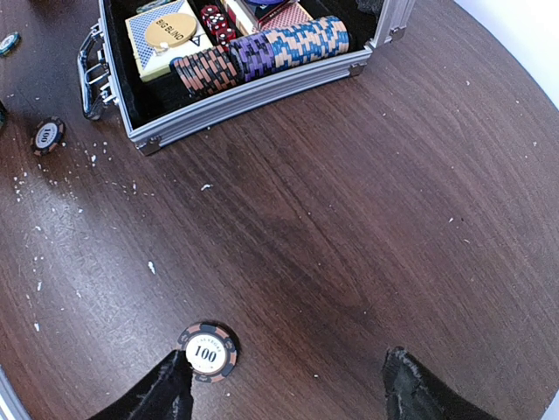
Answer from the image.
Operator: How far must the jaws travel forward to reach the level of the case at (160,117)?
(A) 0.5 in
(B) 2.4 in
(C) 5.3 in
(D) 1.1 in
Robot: C
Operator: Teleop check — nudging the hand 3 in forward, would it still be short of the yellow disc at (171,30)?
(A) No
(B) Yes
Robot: B
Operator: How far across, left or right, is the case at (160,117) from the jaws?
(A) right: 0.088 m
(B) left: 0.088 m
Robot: B
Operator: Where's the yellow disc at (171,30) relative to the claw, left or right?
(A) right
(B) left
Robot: B
